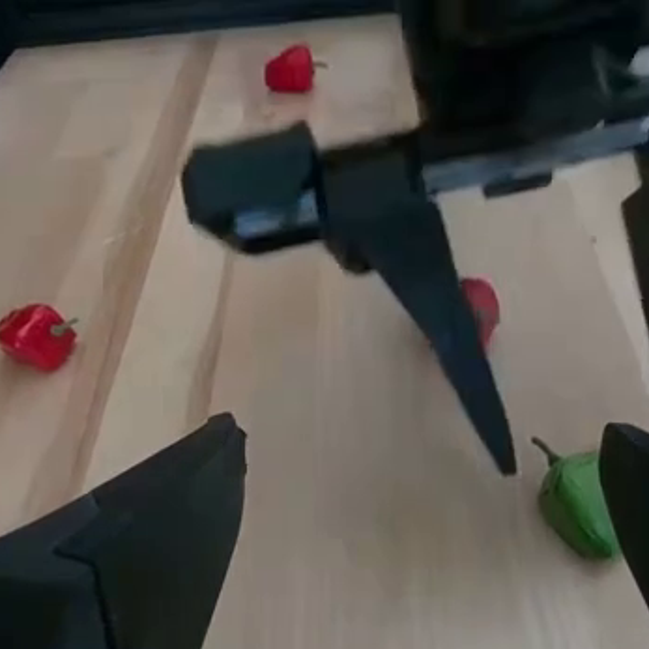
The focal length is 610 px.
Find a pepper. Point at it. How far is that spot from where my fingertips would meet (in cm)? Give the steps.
Where the fingertips would meet: pixel (435, 442), depth ≈ 10.9 cm
Pepper: pixel (32, 335), depth ≈ 27.2 cm
Forward = object depth - fingertip depth = 27.2 - 10.9 = 16.3 cm
Right of the fingertips ≈ -16.5 cm
Down from the fingertips ≈ -2.0 cm
Distance = √(forward² + right² + down²) = √(16.3² + (-16.5)² + (-2.0)²) = 23.3 cm
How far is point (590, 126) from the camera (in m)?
0.153
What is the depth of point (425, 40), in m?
0.154
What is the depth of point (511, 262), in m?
0.306
